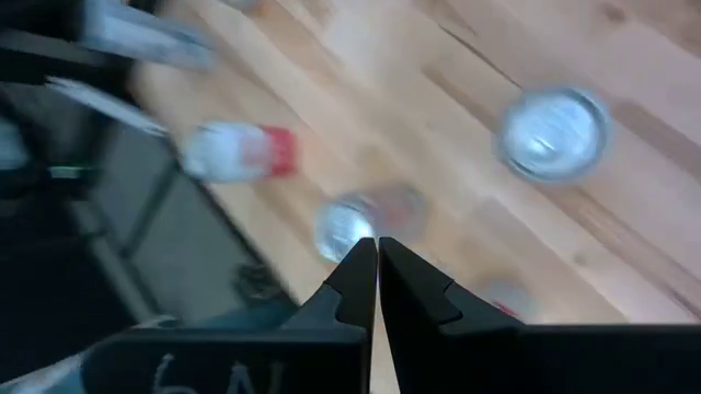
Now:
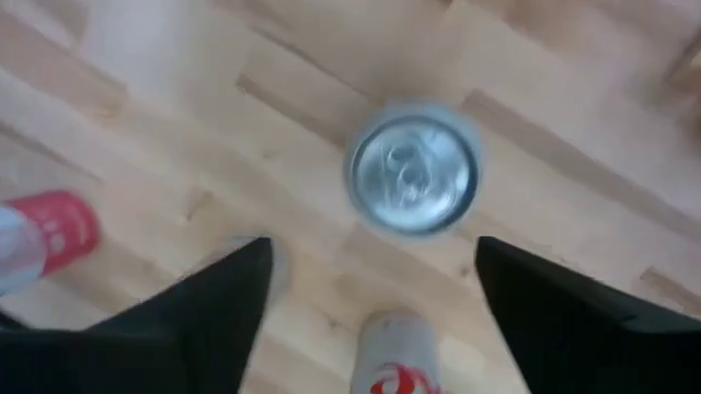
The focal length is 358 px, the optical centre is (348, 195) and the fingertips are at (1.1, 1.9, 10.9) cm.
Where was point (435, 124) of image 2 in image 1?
[580, 99]
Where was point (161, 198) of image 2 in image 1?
[342, 145]
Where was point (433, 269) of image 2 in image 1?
[551, 252]
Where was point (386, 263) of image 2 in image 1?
[508, 235]
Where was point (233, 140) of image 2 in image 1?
[407, 112]
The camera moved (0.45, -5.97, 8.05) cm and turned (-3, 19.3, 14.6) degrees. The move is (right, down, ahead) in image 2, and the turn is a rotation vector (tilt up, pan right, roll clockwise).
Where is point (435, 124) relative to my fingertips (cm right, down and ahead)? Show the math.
Same point in image 1: (580, 99)
Lens distortion: small
Corrected for the turn = (580, 99) rotated by (3, -19.3, -14.6) degrees = (410, 57)
Disparity in y = 57 - 124 = -67 px
Pixels from centre = 57 - 195 = -138 px
Depth = (focal length * move down - pixels from centre * move ahead) / disparity = (358 * (-5.97) - (-138) * 8.05) / (-67) = (-2137.26 - (-1110.9)) / (-67) = -1026.36 / (-67) = 15.3 cm
Right of the camera = (x - centre x) * depth / focal length = (435 - 348) * 15.3 / 358 = 3.7 cm
Down from the camera = (y - centre y) * depth / focal length = (124 - 195) * 15.3 / 358 = -3.0 cm
Offset = (right, down, depth) - fingertips = (3.7, -3.0, 15.3) - (1.1, 1.9, 10.9) = (2.6, -4.9, 4.4) cm
If I closed now, would that point be between the fingertips? no
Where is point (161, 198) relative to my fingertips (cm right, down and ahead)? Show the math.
Same point in image 1: (342, 145)
Lens distortion: small
Corrected for the turn = (342, 145) rotated by (3, -19.3, -14.6) degrees = (200, 141)
Disparity in y = 141 - 198 = -57 px
Pixels from centre = 141 - 195 = -54 px
Depth = (focal length * move down - pixels from centre * move ahead) / disparity = (358 * (-5.97) - (-54) * 8.05) / (-57) = (-2137.26 - (-434.7)) / (-57) = -1702.56 / (-57) = 29.9 cm
Right of the camera = (x - centre x) * depth / focal length = (161 - 348) * 29.9 / 358 = -15.6 cm
Down from the camera = (y - centre y) * depth / focal length = (198 - 195) * 29.9 / 358 = 0.3 cm
Offset = (right, down, depth) - fingertips = (-15.6, 0.3, 29.9) - (1.1, 1.9, 10.9) = (-16.7, -1.6, 19.0) cm
If I closed now, would that point be between the fingertips? no
